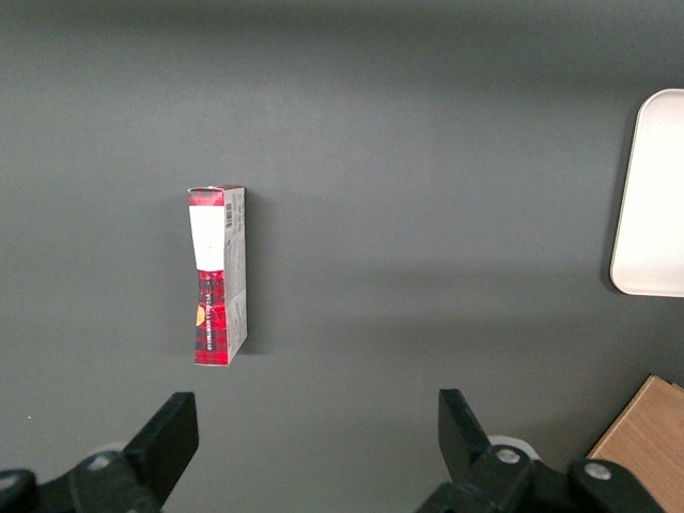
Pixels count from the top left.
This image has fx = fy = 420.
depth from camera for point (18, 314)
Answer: 21.4 inches or so.
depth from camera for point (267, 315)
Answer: 21.6 inches or so.
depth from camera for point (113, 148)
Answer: 19.7 inches or so.
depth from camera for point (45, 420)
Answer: 22.7 inches or so.
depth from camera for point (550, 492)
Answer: 3.7 inches or so.
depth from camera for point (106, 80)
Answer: 19.1 inches or so.
